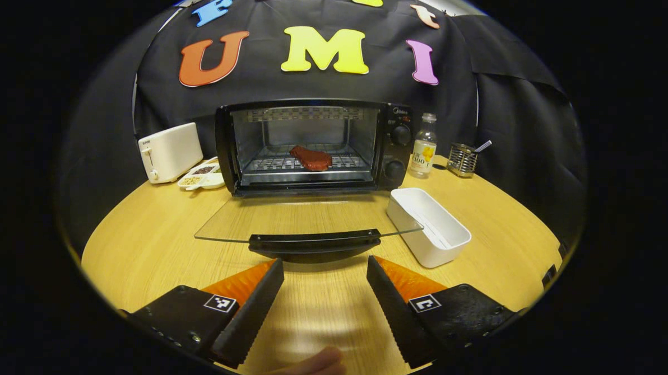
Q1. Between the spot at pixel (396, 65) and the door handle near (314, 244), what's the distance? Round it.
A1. 78 cm.

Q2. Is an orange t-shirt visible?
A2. No.

